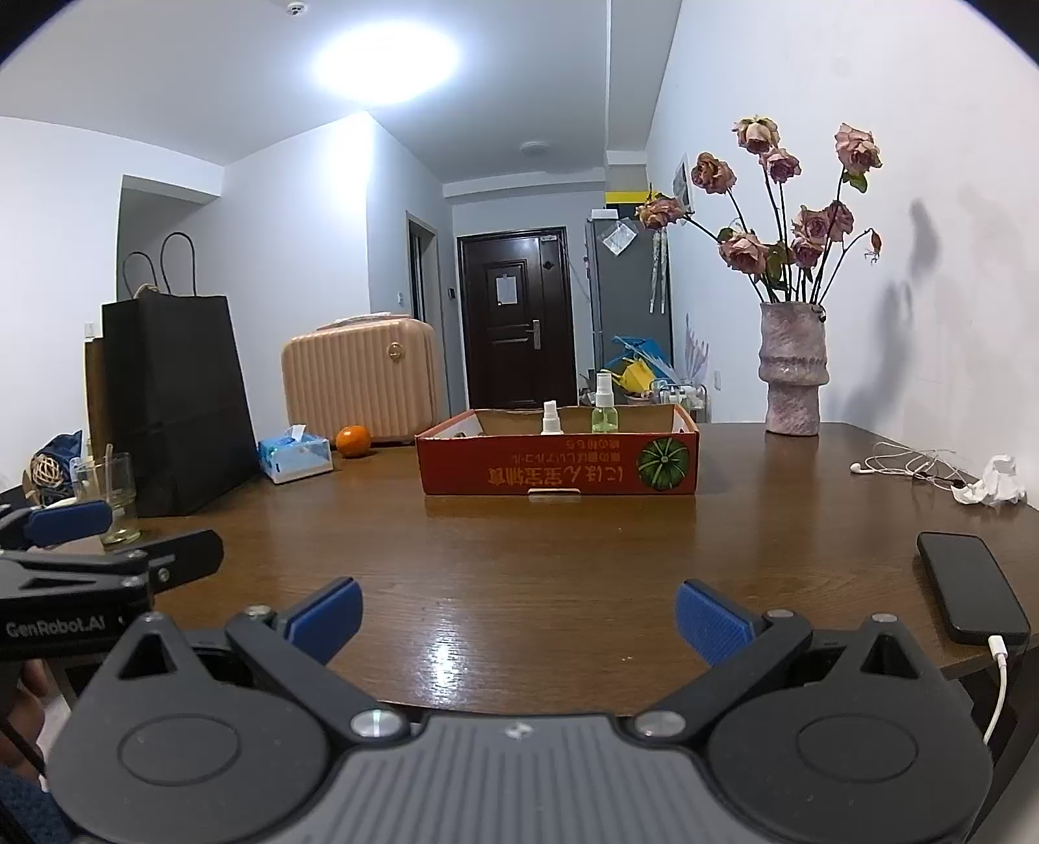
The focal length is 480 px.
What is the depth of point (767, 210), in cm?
118.2
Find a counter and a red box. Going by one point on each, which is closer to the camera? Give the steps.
Counter: pixel (585, 552), depth ≈ 39.7 cm
Red box: pixel (559, 469), depth ≈ 53.7 cm
Compare the depths: 39.7 < 53.7
Answer: counter
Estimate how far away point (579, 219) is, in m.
4.569
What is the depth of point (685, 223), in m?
2.361
